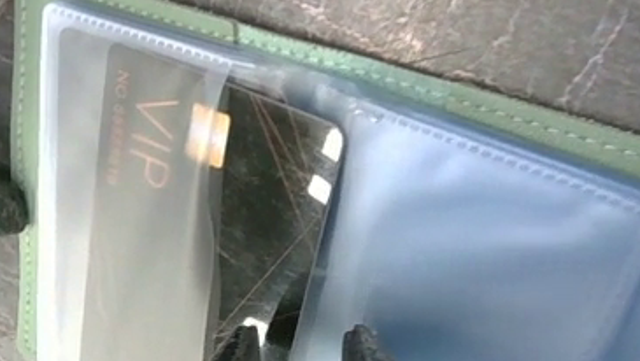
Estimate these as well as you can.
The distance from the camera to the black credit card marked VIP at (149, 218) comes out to 16.5 centimeters.
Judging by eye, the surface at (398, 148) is 13.6 centimeters from the camera.
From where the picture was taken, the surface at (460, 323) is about 13.6 centimeters away.
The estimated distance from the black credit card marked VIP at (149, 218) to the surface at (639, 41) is 10.2 centimeters.
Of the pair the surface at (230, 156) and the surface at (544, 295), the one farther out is the surface at (230, 156).
